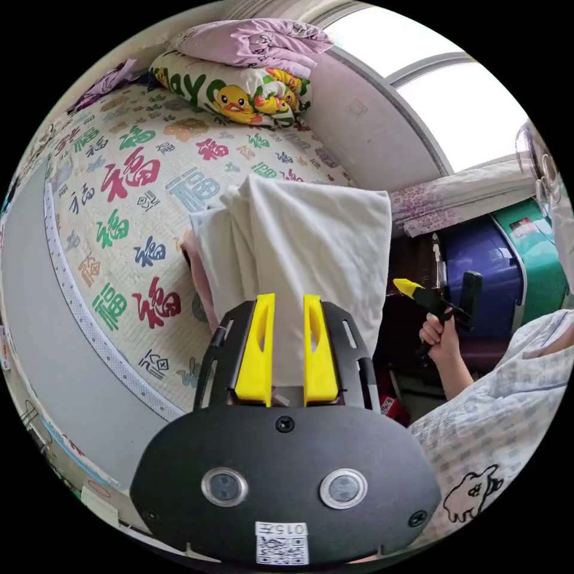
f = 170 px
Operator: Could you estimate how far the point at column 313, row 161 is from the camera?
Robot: 69.6 cm
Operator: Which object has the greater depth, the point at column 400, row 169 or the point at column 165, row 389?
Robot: the point at column 400, row 169
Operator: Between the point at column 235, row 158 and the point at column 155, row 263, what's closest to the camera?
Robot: the point at column 155, row 263
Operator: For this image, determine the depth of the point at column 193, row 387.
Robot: 32.7 cm
